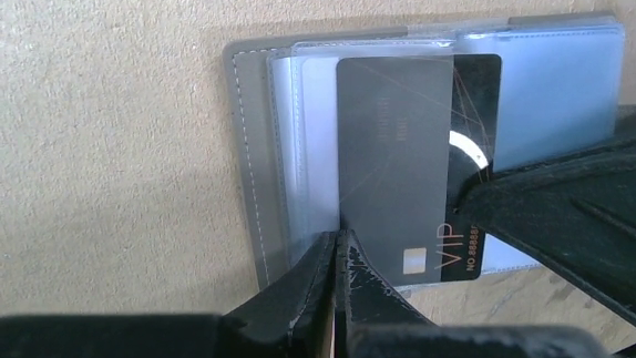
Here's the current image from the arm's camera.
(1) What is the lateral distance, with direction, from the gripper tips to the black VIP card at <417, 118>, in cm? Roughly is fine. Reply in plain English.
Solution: Estimate: 3 centimeters right.
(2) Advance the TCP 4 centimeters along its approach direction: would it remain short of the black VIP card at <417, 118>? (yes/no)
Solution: No
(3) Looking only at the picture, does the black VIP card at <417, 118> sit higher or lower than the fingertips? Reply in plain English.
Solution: In the picture, the black VIP card at <417, 118> appears higher than the fingertips.
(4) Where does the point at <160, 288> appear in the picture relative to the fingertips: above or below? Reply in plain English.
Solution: The point at <160, 288> appears below the fingertips in the picture.
